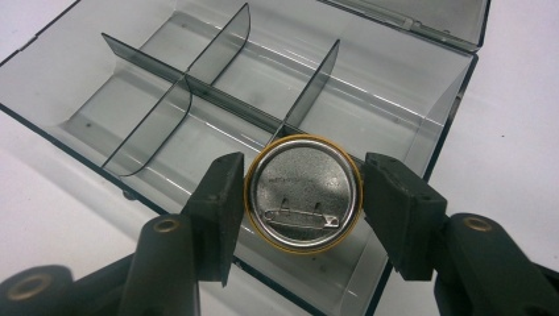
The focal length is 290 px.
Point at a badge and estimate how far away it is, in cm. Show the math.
Pixel: (303, 191)
Opposite edges: (303, 134), (303, 254)
Size in the image = 254 − 134 = 120 px
True size ≈ 3.8 cm
Distance from the camera = focal length × true size ÷ size in the image = 290 × 3.8 ÷ 120 = 9.2 cm
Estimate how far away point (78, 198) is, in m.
0.148
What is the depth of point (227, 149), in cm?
15.4
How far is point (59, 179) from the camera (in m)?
0.153
